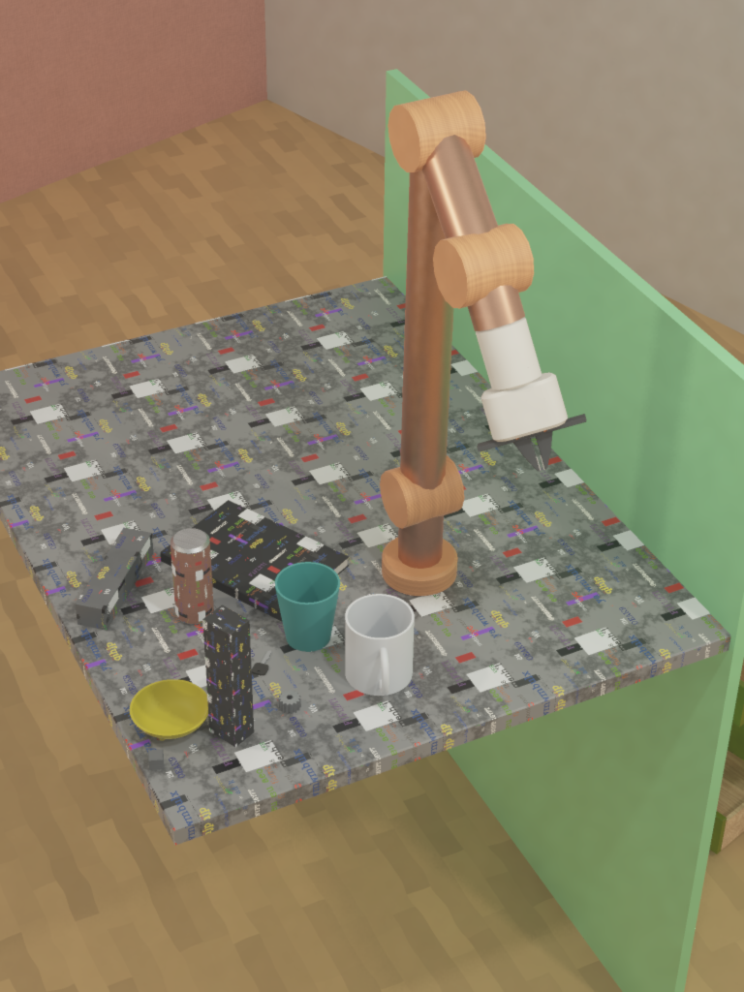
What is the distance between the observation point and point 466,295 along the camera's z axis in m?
2.113

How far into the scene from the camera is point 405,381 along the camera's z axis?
7.927ft

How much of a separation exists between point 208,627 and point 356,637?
0.727ft

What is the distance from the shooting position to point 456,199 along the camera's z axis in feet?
7.041

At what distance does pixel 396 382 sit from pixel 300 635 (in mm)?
673

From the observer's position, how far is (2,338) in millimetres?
4810

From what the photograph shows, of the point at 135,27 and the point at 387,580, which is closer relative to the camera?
the point at 387,580

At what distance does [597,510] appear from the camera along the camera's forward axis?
2757 mm

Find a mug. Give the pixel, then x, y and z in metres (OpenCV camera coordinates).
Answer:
(379,644), at (0.009, 0.192, 2.380)

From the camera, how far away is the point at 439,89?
17.492ft

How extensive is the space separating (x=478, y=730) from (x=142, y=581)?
54.1cm

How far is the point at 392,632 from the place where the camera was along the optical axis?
2.478 m

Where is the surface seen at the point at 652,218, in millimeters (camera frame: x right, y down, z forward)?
(749, -741, 4926)

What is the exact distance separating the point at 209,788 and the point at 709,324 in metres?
2.938

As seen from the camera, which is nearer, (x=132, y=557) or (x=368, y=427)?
(x=132, y=557)

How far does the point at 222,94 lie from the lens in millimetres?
5807

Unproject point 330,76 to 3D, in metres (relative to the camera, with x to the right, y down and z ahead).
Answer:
(-0.126, -1.290, 5.668)

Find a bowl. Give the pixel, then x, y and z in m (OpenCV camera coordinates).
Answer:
(170,708), at (-0.263, 0.277, 2.407)
